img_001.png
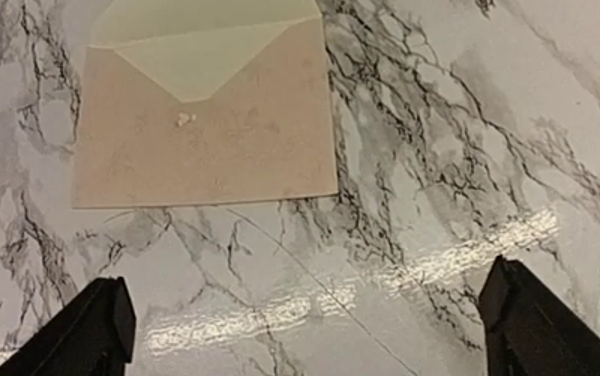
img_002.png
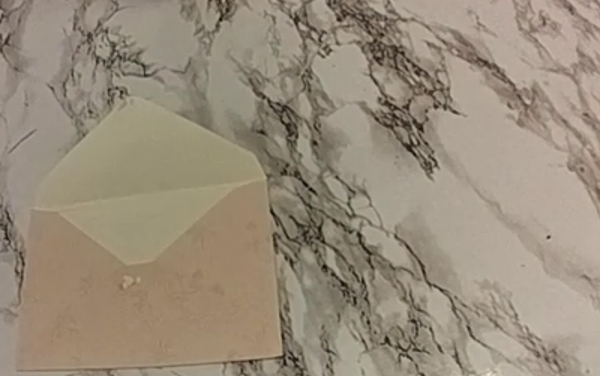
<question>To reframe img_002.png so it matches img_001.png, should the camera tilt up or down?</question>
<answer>Down.</answer>
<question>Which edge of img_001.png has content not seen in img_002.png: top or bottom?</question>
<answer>Bottom.</answer>
